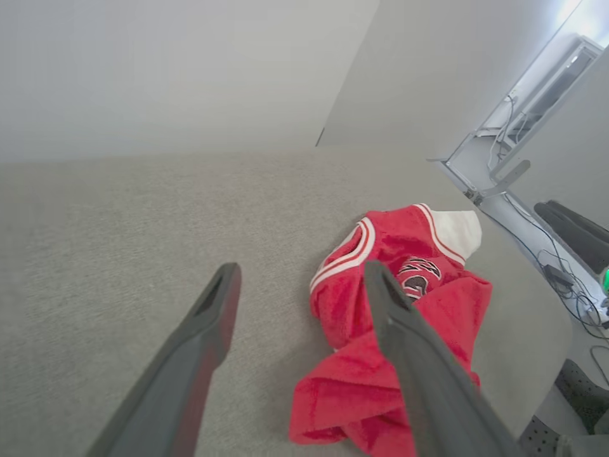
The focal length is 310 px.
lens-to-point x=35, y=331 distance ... 22.0cm
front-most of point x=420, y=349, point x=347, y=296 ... point x=420, y=349
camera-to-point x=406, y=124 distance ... 111.4cm
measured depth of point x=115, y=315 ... 24.5cm
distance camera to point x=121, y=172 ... 35.1cm
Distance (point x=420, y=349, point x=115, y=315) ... 25.1cm
